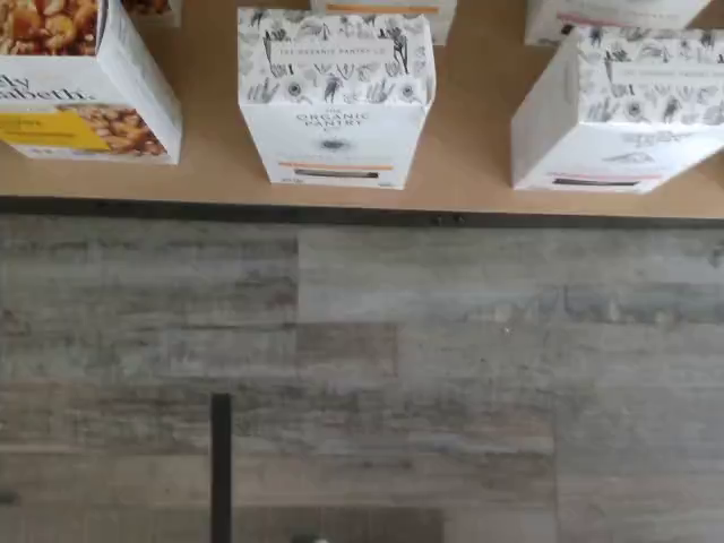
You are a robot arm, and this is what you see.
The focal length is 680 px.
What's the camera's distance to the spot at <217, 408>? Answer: approximately 65.1 centimeters
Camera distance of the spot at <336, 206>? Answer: approximately 61.1 centimeters
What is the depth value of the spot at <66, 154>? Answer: approximately 58.4 centimeters
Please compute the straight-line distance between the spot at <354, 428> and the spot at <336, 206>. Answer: approximately 21.2 centimeters
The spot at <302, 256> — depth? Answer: approximately 67.5 centimeters
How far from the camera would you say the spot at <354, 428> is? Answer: approximately 65.2 centimeters
